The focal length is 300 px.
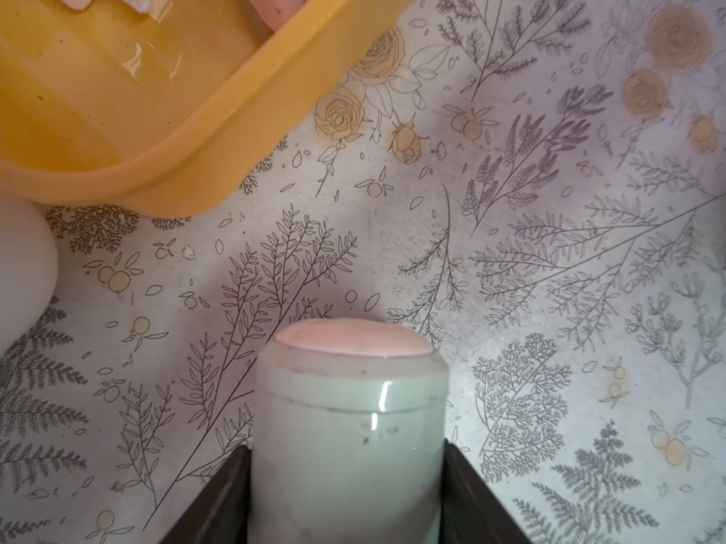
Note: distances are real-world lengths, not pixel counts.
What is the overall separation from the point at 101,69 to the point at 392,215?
0.541ft

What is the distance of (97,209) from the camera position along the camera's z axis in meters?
0.15

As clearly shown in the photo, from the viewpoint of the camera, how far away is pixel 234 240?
15.4cm

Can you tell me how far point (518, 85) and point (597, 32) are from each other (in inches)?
2.19

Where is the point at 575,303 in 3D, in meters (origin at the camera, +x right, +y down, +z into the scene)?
(0.111, 0.016, 0.165)

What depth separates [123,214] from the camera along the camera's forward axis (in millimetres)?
150

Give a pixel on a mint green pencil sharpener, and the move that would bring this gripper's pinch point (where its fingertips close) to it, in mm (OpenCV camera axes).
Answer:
[348,433], offset (1, -21, -30)

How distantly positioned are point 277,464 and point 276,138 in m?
0.13

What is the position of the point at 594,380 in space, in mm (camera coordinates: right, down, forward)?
(119, 53, 161)

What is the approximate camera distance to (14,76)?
147mm

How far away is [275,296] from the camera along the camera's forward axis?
0.501 ft

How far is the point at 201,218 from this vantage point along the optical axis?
0.15m

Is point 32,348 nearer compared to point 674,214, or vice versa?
point 32,348

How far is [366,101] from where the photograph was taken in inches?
6.56

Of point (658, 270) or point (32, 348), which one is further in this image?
point (658, 270)

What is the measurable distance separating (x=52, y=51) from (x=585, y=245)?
29.2cm

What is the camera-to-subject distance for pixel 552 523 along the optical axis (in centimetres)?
15.2

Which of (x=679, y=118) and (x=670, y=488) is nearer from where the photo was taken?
(x=670, y=488)
